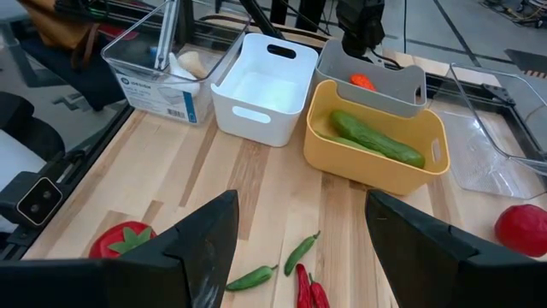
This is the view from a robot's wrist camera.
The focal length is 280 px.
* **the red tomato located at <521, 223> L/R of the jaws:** right
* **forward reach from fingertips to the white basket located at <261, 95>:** 44 cm
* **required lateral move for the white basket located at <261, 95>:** left
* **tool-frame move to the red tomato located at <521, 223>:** right by 31 cm, then down by 16 cm, then forward by 22 cm
